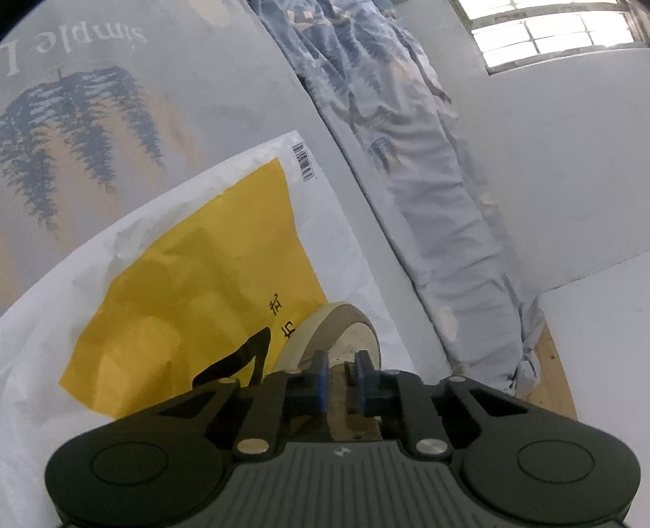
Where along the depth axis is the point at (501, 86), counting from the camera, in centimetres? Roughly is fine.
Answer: 95 centimeters
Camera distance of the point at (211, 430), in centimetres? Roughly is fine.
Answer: 7 centimeters
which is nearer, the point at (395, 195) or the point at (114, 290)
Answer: the point at (114, 290)
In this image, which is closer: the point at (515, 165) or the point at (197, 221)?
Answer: the point at (197, 221)
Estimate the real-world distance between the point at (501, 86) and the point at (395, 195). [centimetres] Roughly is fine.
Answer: 87 centimeters
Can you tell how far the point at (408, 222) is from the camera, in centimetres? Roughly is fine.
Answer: 71 centimeters
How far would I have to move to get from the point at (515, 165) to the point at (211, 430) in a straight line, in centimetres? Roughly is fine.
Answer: 145 centimeters
